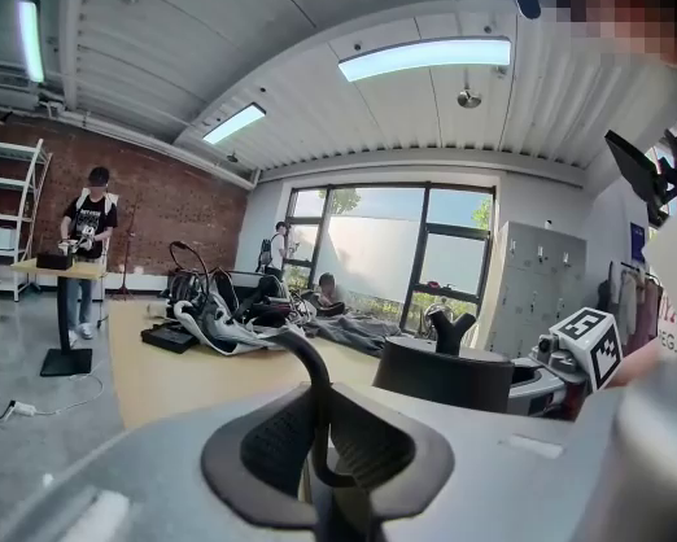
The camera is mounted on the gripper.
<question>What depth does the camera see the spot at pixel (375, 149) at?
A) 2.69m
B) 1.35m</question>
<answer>A) 2.69m</answer>
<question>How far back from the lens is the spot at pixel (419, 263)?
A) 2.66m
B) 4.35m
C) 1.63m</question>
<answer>A) 2.66m</answer>
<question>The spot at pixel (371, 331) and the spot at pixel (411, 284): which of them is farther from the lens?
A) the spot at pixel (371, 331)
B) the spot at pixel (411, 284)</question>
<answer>B) the spot at pixel (411, 284)</answer>
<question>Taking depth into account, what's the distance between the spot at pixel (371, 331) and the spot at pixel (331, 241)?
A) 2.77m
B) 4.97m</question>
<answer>A) 2.77m</answer>
